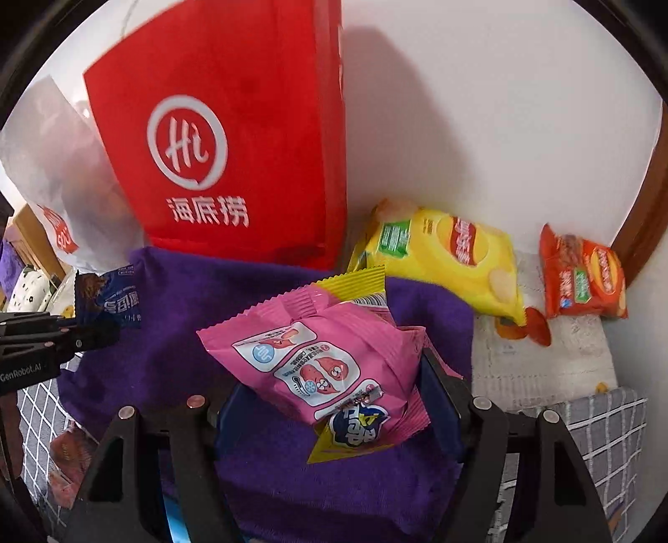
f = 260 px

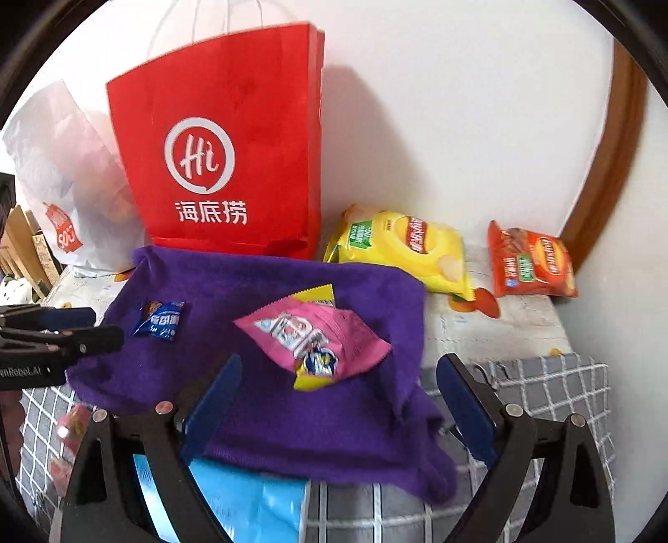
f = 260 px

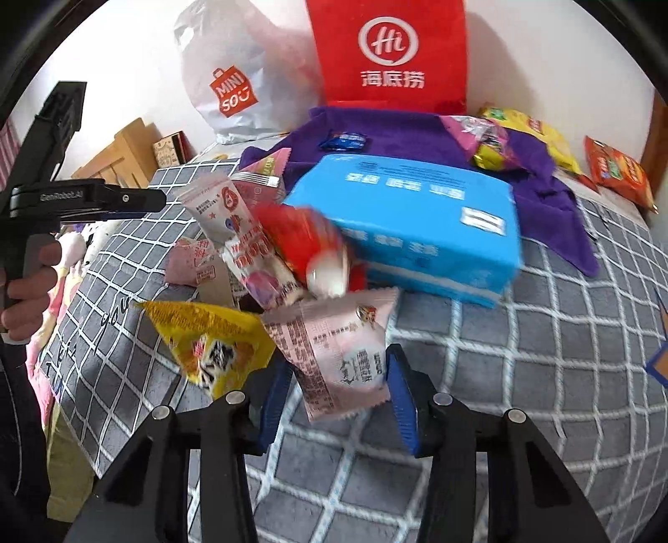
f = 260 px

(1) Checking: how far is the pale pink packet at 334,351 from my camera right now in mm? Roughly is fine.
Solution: Estimated at 103 millimetres.
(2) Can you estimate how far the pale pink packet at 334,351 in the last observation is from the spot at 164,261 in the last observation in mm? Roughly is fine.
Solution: Roughly 241 millimetres.
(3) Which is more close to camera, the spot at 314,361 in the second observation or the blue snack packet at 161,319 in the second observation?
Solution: It's the spot at 314,361 in the second observation.
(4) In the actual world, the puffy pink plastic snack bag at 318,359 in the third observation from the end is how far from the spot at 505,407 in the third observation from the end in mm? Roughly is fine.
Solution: They're about 184 millimetres apart.
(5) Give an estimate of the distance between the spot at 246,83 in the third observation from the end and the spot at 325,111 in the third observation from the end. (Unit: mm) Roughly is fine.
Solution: roughly 53 millimetres
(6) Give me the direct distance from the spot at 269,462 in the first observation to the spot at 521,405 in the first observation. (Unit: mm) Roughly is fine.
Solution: Around 211 millimetres.
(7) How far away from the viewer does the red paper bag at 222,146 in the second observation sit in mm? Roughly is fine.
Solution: I'd estimate 195 millimetres.
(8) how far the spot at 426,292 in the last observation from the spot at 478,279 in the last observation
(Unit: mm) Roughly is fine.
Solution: Around 42 millimetres.
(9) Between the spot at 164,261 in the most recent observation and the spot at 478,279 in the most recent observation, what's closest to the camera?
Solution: The spot at 478,279 in the most recent observation is in front.
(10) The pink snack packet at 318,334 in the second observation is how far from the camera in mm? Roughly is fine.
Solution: Around 194 millimetres.
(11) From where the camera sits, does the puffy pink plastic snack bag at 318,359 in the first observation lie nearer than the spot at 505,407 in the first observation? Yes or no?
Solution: Yes.
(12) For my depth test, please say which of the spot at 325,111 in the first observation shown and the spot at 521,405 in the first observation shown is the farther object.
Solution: The spot at 521,405 in the first observation shown, by depth.
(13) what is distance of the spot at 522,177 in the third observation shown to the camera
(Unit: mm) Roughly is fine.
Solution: 232 millimetres or so.
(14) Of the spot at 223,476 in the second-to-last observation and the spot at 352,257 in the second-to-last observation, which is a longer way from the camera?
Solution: It would be the spot at 352,257 in the second-to-last observation.
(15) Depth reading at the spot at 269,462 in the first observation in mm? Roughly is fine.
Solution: I'd estimate 148 millimetres.
